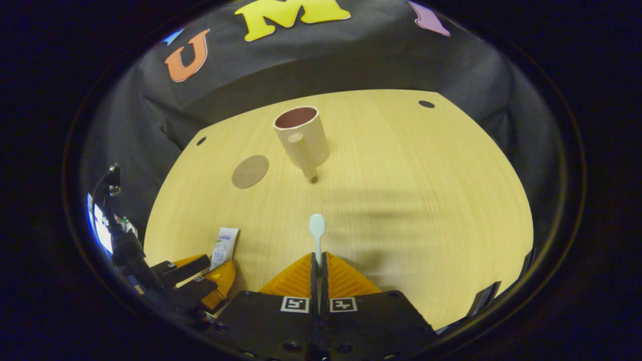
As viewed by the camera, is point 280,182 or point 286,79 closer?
point 280,182

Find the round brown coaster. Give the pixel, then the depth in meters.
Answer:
(250,171), 0.328 meters

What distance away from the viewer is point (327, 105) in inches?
16.53

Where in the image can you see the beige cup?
(301,135)

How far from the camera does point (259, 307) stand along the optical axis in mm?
60

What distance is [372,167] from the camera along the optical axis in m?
0.27

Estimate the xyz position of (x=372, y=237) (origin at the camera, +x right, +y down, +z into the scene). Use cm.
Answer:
(7.2, 6.1, 20.3)

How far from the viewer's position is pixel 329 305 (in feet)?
0.22

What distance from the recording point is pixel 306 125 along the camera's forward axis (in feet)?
0.71

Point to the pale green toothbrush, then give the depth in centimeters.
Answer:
[317, 228], 14.3 centimeters

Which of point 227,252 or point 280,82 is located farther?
point 280,82

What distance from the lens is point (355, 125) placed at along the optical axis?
337mm

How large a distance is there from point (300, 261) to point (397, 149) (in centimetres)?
27.4

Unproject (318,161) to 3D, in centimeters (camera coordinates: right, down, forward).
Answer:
(0.1, -6.9, 28.3)

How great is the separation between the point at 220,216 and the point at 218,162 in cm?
20.1

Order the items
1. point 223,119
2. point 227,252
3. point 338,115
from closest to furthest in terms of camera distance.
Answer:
point 227,252 → point 338,115 → point 223,119

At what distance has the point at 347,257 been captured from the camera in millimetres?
196

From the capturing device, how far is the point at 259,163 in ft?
1.09

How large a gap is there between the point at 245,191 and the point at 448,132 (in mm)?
478

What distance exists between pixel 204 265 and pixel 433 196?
1.227 ft
